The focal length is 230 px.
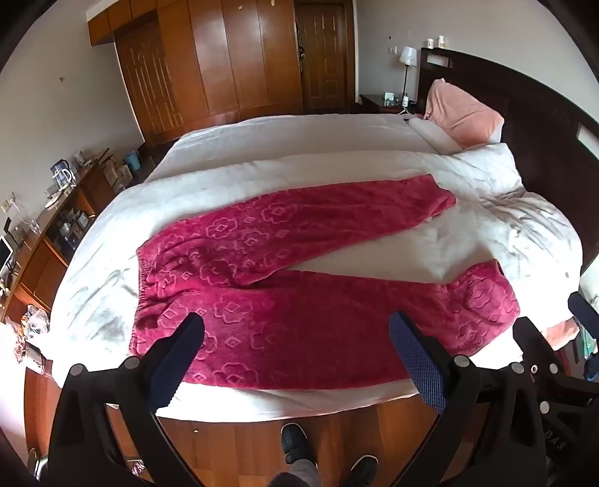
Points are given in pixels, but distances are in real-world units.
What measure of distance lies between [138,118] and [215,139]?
3.016m

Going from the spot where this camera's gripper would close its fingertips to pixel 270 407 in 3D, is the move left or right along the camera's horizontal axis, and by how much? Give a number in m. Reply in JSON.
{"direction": "left", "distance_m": 0.056}

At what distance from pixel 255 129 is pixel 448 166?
4.113 ft

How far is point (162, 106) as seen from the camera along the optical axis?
2.748m

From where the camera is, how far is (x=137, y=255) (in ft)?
1.746

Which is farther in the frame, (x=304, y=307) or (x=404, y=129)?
(x=404, y=129)

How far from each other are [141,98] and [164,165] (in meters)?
2.954

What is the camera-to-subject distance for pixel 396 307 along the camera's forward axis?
0.445 meters

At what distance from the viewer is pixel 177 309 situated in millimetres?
479

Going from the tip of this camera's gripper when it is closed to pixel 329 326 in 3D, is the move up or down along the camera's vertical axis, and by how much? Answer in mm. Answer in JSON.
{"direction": "down", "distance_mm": 119}

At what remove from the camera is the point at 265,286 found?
501 mm

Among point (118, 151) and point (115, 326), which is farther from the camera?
point (118, 151)

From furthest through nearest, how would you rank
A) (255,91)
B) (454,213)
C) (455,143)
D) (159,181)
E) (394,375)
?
(255,91) → (455,143) → (159,181) → (454,213) → (394,375)

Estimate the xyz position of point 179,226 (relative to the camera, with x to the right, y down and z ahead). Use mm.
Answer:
(-348, -64, 611)

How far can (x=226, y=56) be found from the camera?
1.940m

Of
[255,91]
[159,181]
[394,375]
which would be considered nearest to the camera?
[394,375]

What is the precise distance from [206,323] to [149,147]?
4215 mm

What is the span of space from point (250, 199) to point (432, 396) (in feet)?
2.132

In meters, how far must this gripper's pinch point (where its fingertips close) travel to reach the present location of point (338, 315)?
0.341

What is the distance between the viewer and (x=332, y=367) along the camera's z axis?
0.387 m

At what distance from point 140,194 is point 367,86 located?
10.382 ft

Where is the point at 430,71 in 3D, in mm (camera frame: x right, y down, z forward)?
(1059, -1416, 1192)

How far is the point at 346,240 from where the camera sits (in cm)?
54.9

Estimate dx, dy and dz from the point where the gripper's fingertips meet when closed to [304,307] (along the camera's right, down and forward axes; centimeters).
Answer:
(1.4, 8.6, 33.2)

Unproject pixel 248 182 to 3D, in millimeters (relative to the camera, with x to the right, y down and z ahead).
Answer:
(-158, -212, 707)

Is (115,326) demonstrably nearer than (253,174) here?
Yes

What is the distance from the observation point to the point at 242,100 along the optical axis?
8.017 feet
